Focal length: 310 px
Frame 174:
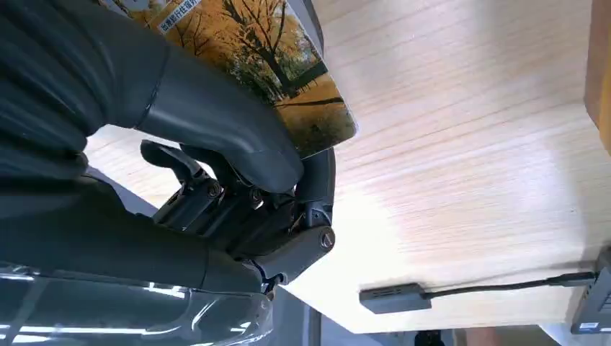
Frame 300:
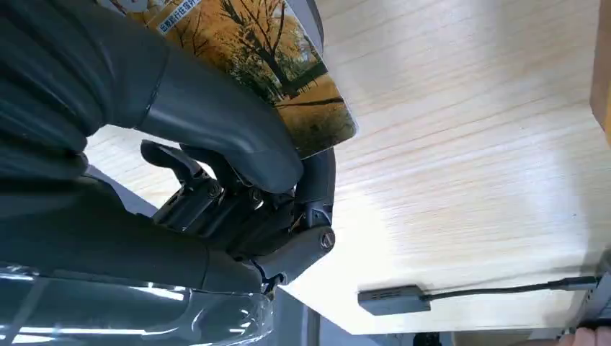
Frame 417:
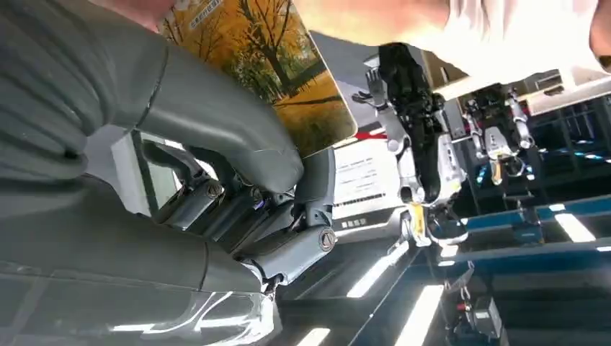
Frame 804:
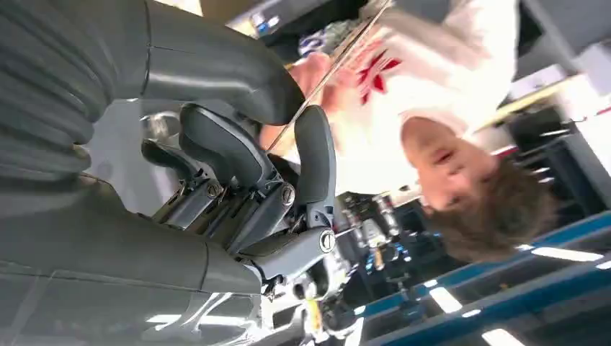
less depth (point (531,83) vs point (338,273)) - point (338,273)
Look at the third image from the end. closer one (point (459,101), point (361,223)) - point (459,101)
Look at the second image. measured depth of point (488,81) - 12 cm
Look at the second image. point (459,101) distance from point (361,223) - 12 cm
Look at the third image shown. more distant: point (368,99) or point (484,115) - point (484,115)
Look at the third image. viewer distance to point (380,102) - 174 cm
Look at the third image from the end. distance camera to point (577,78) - 12 cm
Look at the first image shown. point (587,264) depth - 27 cm
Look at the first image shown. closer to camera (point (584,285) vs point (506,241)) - point (506,241)
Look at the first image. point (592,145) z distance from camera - 15 cm
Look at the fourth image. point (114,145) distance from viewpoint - 142 cm
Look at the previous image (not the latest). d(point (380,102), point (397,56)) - 33 cm
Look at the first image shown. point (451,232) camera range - 24 cm
